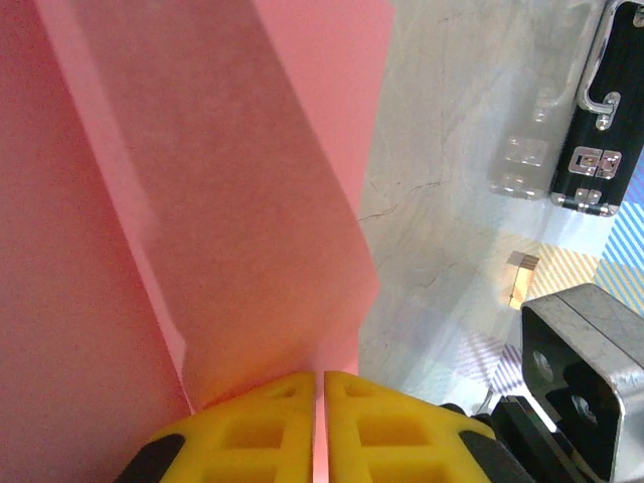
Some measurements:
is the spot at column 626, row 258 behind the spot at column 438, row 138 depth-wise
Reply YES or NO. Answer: YES
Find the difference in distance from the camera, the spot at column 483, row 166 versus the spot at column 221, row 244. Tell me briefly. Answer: Estimated 12.6 cm.
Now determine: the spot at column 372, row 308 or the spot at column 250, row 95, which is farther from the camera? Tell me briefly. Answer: The spot at column 372, row 308 is farther.
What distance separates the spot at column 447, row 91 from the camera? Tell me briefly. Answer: It's about 13.5 cm away.
